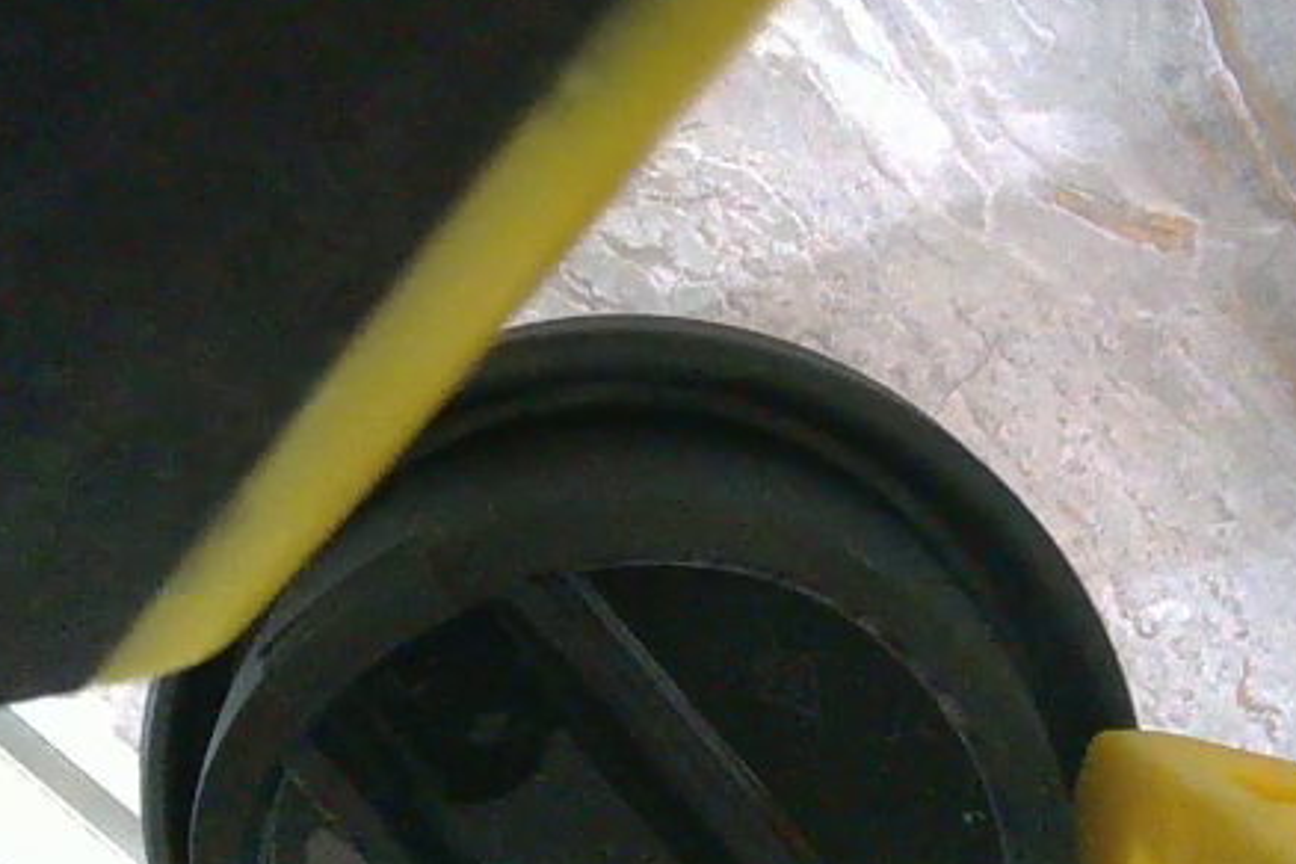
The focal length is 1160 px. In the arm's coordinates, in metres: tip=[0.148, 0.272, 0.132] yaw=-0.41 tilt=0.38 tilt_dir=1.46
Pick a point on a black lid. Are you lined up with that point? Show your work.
Black lid: at (637, 773)
Going straight down, the gripper lands at: (505, 796)
Error right in the picture: about 0.011 m
Error up in the picture: about 0.006 m
Picture right, in the arm's axes = (cos(yaw), sin(yaw)) = (cos(-0.41), sin(-0.41)) = (0.917, -0.399)
Picture up, in the arm's axes = (-sin(yaw), cos(yaw)) = (0.399, 0.917)
Move = error right * picture right + error up * picture up = 0.011 * (0.917, -0.399) + 0.006 * (0.399, 0.917) = (0.012, 0.001) m
Target = tip + move = (0.148, 0.272) + (0.012, 0.001) = (0.160, 0.273) m
Length of the move = sqrt(0.012^2 + 0.001^2) = 0.012 m
Lined up (within 0.02 m)? 0.012 < 0.02, so yes
